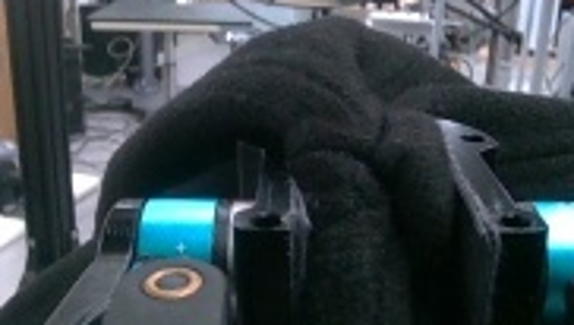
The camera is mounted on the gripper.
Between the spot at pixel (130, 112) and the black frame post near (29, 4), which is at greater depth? the spot at pixel (130, 112)
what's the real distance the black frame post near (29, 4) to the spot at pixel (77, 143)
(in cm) 202.7 centimeters
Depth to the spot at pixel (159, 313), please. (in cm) 6.7 centimeters
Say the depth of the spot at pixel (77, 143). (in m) 3.255 meters
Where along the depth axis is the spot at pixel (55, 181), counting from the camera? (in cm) 142.0 centimeters
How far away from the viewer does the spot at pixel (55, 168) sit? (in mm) 1413 millimeters
